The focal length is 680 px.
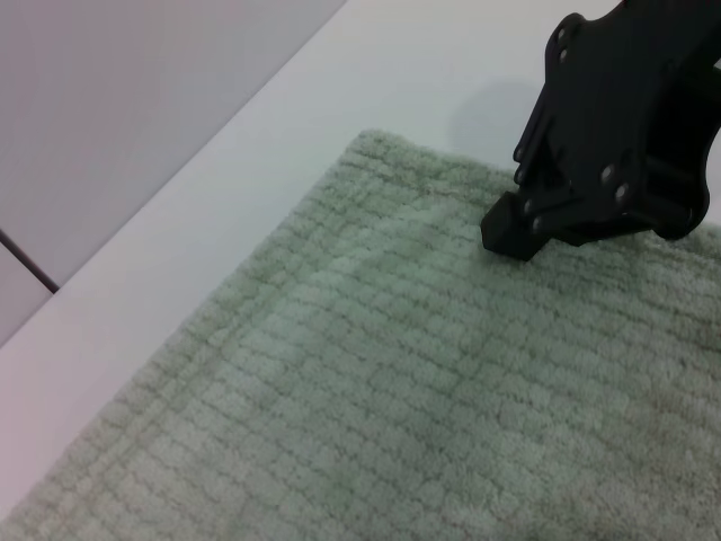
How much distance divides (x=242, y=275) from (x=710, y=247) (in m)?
0.18

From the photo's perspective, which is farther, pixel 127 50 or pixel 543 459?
pixel 127 50

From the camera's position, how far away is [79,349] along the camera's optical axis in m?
0.32

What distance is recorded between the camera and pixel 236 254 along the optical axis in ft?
1.06

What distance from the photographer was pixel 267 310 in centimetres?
28.1

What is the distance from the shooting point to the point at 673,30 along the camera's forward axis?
0.569 feet

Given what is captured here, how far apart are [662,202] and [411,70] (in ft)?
0.70

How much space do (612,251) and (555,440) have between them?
3.02 inches

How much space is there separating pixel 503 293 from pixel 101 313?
18.8 cm

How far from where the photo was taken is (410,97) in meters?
0.36

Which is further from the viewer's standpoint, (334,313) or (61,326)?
(61,326)

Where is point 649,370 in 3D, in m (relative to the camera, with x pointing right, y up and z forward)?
(0.095, -0.031, 0.221)

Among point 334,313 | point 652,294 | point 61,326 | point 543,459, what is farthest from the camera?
point 61,326

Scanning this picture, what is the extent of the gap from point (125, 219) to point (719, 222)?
27.6 cm

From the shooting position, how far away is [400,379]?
0.24 m

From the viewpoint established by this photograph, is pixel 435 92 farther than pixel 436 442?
Yes

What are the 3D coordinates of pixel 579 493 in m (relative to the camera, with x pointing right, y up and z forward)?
(0.067, -0.065, 0.204)

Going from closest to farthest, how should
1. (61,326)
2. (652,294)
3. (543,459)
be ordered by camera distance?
(543,459) → (652,294) → (61,326)

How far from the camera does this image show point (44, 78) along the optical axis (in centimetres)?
30.6

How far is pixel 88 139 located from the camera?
332mm

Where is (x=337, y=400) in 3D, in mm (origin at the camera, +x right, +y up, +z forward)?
(-5, -46, 246)

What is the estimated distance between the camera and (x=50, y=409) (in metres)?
0.30

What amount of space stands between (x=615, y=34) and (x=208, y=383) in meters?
0.18
